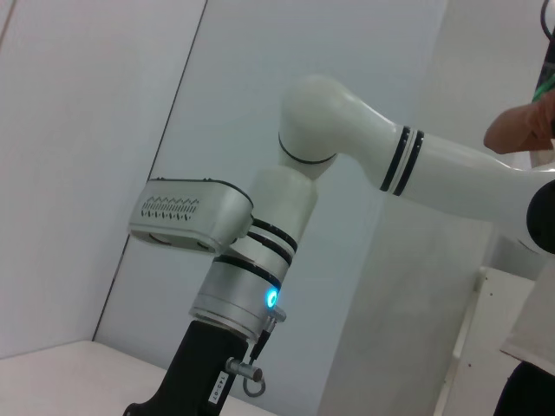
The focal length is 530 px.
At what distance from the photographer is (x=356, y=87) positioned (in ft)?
3.011

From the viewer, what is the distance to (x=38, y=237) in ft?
2.359

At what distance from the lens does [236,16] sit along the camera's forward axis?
0.943m

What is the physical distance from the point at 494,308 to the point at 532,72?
2.642 ft

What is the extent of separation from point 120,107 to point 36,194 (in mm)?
197

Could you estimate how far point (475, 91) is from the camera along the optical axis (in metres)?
1.806

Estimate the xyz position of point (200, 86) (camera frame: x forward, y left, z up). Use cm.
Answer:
(95.2, 12.8, 22.4)

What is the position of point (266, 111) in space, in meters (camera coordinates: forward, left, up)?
(0.935, 0.009, 0.176)

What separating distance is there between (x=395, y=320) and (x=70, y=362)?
1149mm

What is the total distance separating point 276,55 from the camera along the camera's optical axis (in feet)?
3.068

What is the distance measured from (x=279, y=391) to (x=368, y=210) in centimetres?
34.0

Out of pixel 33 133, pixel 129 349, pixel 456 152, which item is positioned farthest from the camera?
pixel 129 349

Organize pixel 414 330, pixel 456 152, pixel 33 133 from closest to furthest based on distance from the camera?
pixel 456 152
pixel 33 133
pixel 414 330

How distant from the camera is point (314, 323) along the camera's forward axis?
894 millimetres

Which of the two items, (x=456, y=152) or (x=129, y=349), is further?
(x=129, y=349)

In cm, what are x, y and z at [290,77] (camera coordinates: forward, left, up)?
(93.5, -3.2, 23.5)

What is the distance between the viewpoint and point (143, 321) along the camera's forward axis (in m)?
0.923

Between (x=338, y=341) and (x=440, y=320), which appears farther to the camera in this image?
(x=440, y=320)

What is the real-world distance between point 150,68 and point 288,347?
1.696 feet

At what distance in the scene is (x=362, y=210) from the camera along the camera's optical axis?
2.958 ft

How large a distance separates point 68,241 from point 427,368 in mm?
1404

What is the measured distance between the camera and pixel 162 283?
3.048 feet
